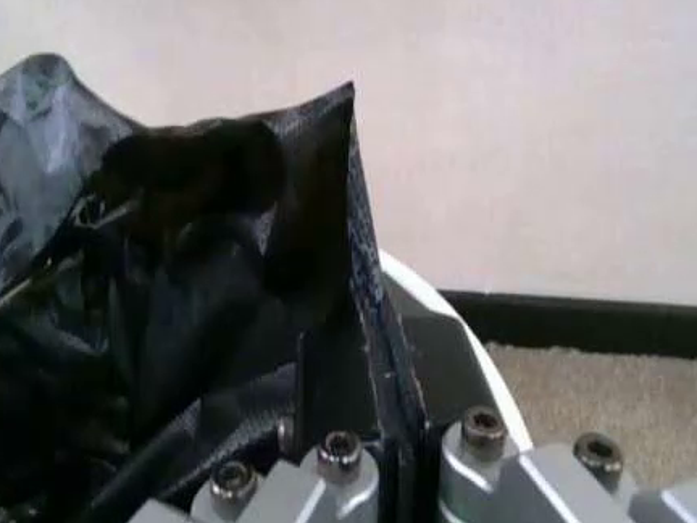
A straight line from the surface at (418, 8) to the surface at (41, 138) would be 31.5 cm long.
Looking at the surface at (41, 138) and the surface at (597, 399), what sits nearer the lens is the surface at (41, 138).
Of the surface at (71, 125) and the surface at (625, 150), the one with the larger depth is the surface at (625, 150).
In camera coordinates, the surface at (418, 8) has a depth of 41.6 cm.
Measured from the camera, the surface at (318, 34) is 43.2 cm away.
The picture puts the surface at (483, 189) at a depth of 48.5 cm.
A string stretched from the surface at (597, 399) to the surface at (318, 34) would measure 36.8 cm.
